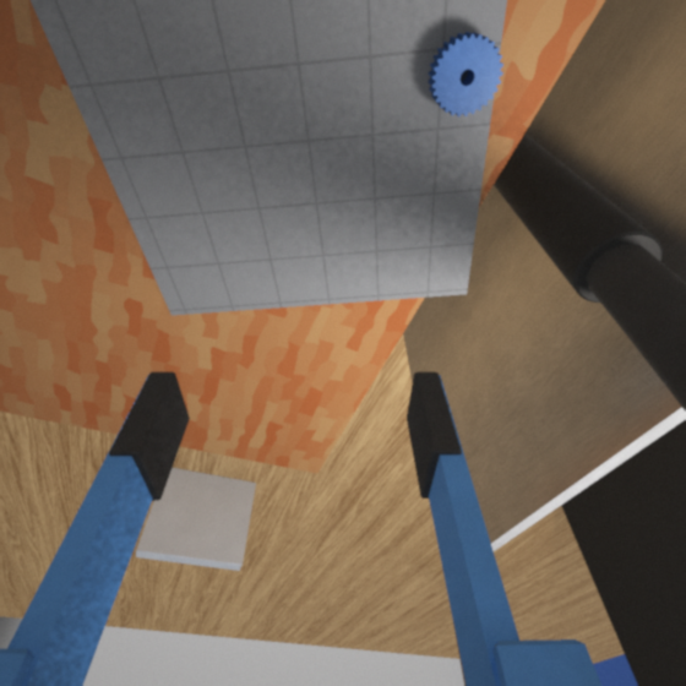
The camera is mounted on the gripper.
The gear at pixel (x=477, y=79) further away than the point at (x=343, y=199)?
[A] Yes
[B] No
B
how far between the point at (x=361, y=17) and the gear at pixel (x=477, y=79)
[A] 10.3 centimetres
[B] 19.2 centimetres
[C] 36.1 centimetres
A
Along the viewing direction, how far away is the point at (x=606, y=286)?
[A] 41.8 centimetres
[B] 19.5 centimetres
A
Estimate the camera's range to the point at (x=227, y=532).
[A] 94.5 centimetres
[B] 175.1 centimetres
B
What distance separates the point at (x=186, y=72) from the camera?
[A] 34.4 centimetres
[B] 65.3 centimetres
A
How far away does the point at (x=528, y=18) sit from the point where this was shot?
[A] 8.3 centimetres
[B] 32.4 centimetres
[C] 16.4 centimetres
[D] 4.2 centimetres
B
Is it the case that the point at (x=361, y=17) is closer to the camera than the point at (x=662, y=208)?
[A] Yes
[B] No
A
